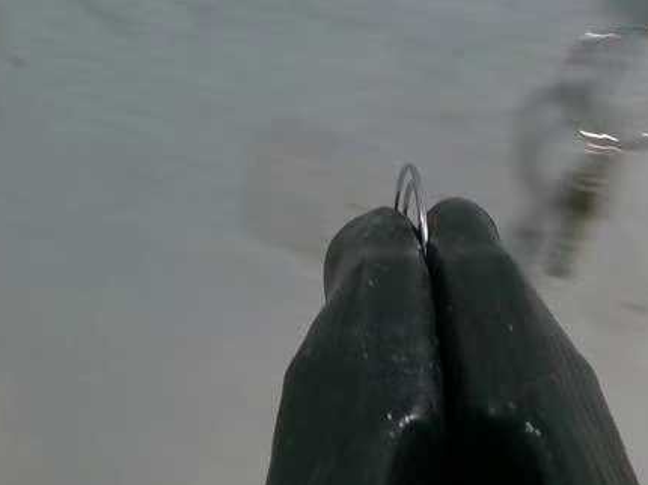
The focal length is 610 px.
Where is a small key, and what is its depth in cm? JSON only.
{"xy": [583, 192], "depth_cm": 22.0}
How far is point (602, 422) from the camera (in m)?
0.061
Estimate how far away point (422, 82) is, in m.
0.224
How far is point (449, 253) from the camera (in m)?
0.078
